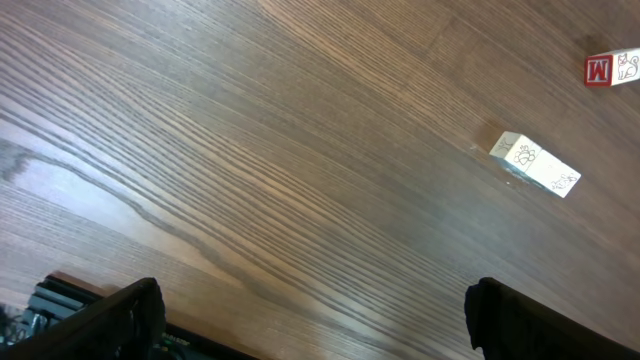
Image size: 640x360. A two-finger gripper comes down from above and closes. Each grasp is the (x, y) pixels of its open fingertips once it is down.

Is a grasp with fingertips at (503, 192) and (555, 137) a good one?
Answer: Yes

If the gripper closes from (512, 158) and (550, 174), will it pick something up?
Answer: No

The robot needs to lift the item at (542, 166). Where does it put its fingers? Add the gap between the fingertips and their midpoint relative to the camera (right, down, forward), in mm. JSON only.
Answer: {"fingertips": [[513, 183], [542, 142]], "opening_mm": 53, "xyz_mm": [232, -20, 360]}

